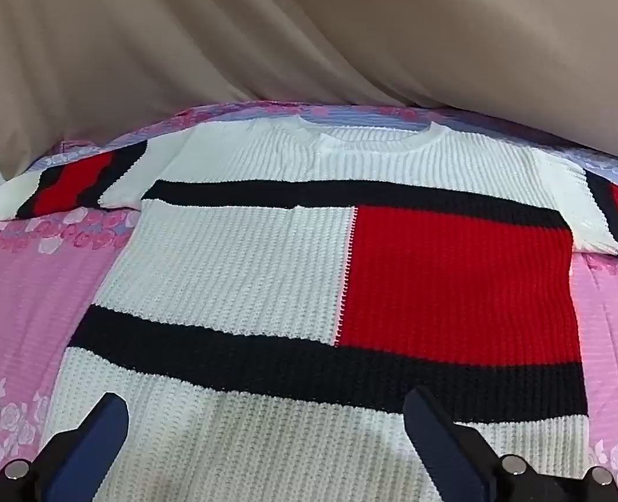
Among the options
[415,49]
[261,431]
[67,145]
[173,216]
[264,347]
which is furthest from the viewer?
[67,145]

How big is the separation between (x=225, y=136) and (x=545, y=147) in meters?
0.511

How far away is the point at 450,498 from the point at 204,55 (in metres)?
0.651

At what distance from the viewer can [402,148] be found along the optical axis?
17.68 inches

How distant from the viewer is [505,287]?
0.283m

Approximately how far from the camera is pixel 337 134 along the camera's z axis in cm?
47.7

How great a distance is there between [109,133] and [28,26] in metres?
0.295

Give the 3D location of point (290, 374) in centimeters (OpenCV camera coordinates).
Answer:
(-1.2, 8.6, 24.0)

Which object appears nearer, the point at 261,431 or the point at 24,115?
the point at 261,431

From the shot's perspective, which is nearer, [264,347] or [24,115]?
[264,347]

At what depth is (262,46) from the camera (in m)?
0.500

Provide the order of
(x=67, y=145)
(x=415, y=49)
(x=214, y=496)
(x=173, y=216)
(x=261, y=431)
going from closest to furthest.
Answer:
(x=214, y=496)
(x=261, y=431)
(x=173, y=216)
(x=415, y=49)
(x=67, y=145)

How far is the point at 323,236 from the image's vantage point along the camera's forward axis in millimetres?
339

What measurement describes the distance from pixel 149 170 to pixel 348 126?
0.996 feet

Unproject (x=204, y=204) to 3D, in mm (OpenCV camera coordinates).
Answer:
(-115, -53, 384)

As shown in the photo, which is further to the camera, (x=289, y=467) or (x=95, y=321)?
(x=95, y=321)

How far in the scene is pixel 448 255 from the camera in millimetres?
315

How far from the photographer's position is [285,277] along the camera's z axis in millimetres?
305

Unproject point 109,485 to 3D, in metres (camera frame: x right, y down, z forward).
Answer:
(-0.132, 0.157, 0.176)

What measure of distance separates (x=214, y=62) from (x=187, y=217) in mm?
345

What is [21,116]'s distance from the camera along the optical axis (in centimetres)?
47.5

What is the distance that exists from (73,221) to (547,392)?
0.538 metres

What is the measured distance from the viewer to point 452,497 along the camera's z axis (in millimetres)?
71
